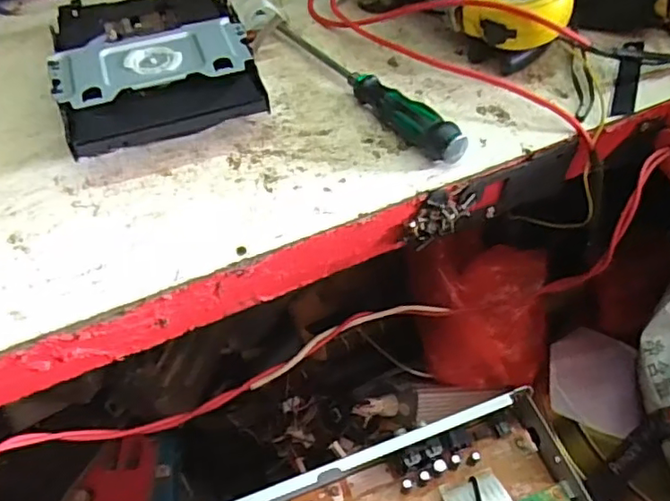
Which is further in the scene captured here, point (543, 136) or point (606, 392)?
point (606, 392)

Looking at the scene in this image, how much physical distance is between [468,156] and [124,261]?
0.228 m

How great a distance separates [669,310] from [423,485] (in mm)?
296

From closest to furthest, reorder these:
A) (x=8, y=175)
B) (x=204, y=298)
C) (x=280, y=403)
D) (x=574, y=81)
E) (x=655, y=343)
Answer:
(x=204, y=298) < (x=8, y=175) < (x=574, y=81) < (x=655, y=343) < (x=280, y=403)

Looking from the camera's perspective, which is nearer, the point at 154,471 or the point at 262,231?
the point at 262,231

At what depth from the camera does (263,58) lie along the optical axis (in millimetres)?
481

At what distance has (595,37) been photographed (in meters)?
0.491

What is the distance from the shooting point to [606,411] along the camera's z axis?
59.6cm

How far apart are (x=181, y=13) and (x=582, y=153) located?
327mm

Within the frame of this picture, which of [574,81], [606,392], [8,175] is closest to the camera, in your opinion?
[8,175]

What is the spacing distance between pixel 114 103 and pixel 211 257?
0.418 feet

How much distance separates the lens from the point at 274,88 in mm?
456

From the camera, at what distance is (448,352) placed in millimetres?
621

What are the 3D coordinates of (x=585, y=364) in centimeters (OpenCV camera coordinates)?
(26.2, 12.0, 63.4)

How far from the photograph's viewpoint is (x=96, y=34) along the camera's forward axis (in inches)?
17.63

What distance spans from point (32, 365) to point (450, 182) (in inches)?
10.68

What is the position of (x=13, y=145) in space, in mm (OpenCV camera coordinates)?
(-225, -74, 423)

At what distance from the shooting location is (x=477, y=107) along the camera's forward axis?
1.427 ft

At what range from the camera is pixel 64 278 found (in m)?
0.351

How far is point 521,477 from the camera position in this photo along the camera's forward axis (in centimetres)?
36.1

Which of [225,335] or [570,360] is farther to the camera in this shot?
[225,335]

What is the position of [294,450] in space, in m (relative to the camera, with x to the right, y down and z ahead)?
(-0.047, 0.230, 0.694)

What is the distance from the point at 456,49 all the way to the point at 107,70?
261 millimetres
